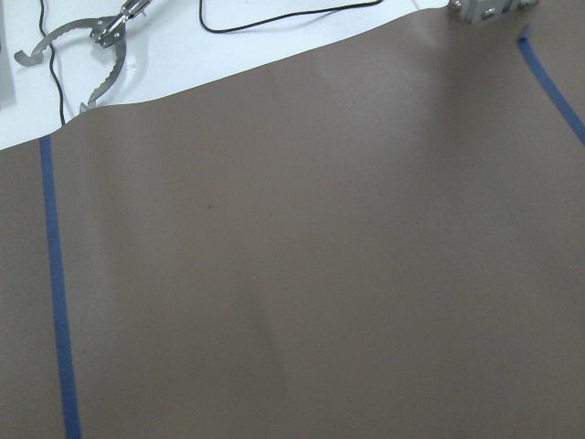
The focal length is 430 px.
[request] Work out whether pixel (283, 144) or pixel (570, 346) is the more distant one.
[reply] pixel (283, 144)
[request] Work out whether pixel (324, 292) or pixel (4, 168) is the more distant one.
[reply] pixel (4, 168)
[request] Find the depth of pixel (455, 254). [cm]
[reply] 28.6 cm
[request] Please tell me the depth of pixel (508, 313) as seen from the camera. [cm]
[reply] 26.8 cm
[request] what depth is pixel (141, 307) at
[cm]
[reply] 29.4 cm
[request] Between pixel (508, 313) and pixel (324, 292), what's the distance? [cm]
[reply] 11.7 cm
